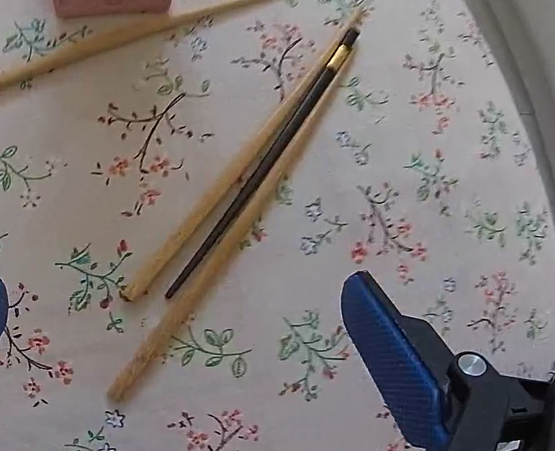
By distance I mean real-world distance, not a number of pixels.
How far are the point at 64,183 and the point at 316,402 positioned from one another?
169 mm

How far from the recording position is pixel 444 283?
0.248 meters

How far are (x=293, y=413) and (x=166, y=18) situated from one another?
224 mm

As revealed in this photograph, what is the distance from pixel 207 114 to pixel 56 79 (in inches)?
3.26

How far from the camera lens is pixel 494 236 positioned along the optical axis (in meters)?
0.272

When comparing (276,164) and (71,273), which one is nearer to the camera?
(71,273)

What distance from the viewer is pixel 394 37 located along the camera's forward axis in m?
0.271

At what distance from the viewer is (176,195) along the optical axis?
0.654ft

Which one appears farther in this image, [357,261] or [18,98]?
[357,261]

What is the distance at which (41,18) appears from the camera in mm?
188

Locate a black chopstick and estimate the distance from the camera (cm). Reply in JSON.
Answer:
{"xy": [266, 161], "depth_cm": 21.8}

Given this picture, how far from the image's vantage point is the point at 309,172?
0.227m

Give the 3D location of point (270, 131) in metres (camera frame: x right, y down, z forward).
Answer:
(-0.003, -0.050, 0.222)

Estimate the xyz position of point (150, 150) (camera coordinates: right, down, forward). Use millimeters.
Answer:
(-62, -37, 199)

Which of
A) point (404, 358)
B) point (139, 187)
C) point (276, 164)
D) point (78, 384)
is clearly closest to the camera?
point (404, 358)

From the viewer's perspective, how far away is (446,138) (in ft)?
0.884

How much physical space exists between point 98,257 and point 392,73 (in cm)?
21.5

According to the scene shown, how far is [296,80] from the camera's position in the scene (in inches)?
9.24
